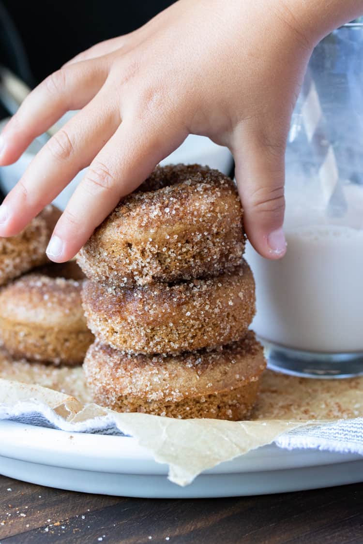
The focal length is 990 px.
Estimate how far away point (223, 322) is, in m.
0.399
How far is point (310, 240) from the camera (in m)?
0.448
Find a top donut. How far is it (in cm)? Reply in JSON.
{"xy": [169, 229], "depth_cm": 37.9}
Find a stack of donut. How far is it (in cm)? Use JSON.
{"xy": [173, 300], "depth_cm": 39.0}
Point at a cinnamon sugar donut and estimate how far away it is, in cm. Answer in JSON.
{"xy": [178, 380], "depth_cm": 39.7}
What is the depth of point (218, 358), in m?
0.405
